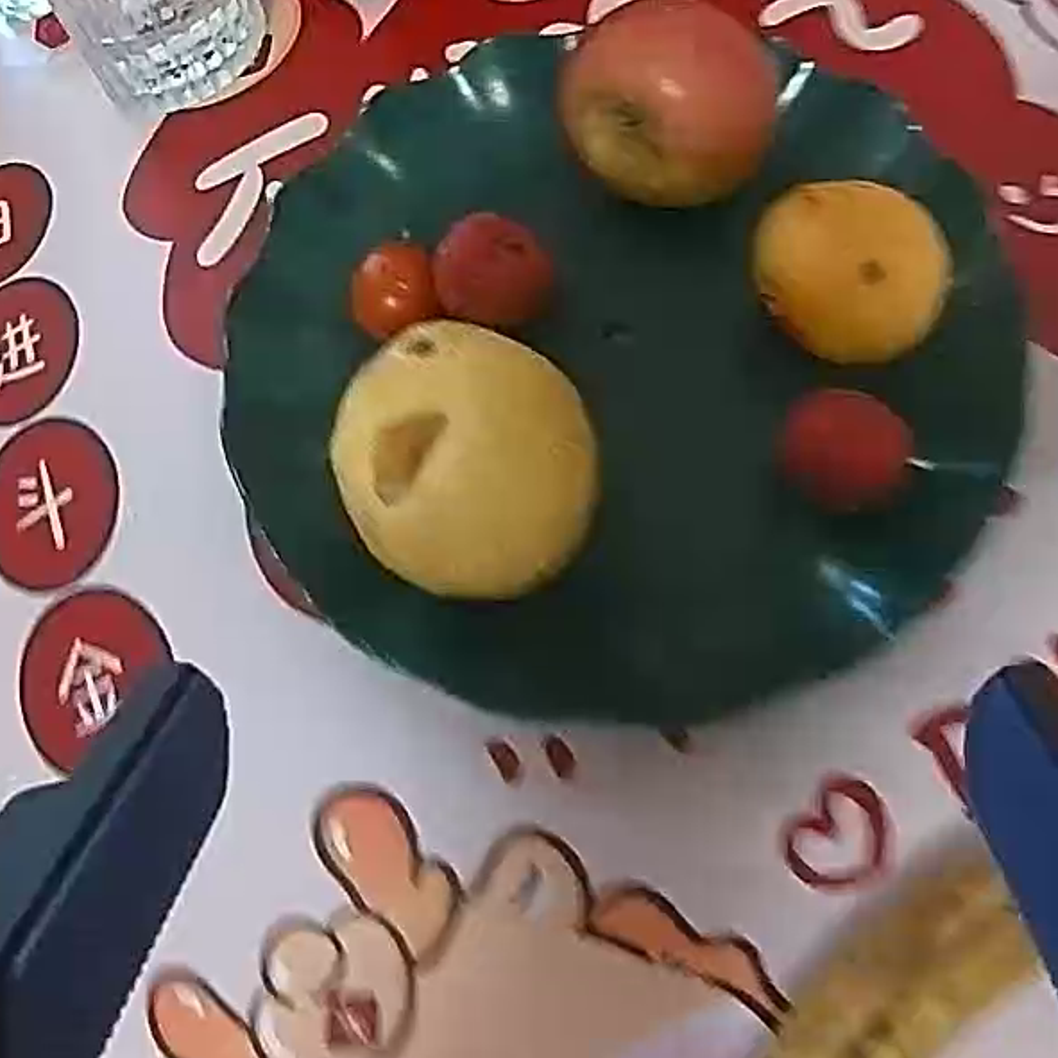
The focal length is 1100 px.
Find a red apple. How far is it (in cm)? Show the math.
Position in the image: (672, 101)
Endpoints: (559, 100), (779, 100)
Size in pixels = 779 - 559 = 220 px
True size ~ 6.8 cm
Depth = focal length * true size / size in pixels = 1100 * 6.8 / 220 = 34.0 cm
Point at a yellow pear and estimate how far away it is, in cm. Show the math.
Position in the image: (462, 459)
Endpoints: (464, 324), (464, 600)
Size in pixels = 600 - 324 = 276 px
True size ~ 6.9 cm
Depth = focal length * true size / size in pixels = 1100 * 6.9 / 276 = 27.5 cm
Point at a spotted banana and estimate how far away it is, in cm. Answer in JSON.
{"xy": [860, 1040], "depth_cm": 21.3}
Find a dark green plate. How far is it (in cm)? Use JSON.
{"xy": [681, 593], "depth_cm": 29.5}
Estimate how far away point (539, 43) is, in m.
0.371
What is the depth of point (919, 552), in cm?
28.2
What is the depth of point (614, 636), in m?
0.285
